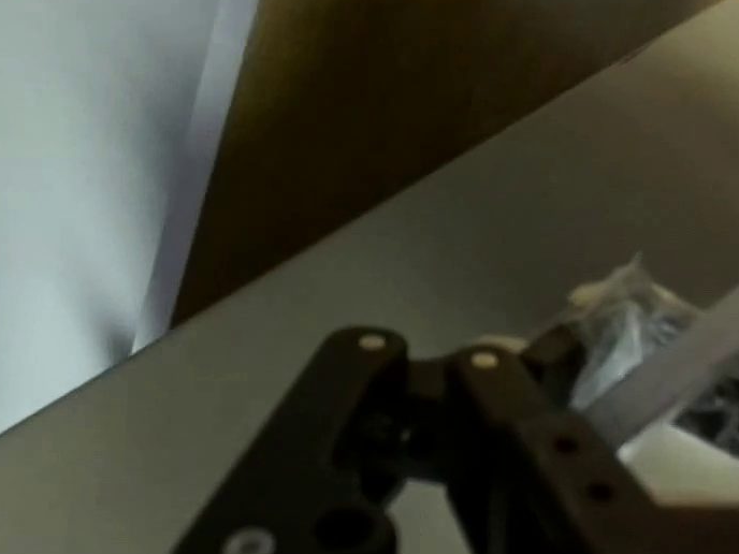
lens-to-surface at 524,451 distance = 0.095 meters.
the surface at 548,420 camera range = 0.101 meters.
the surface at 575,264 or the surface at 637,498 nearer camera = The surface at 637,498.
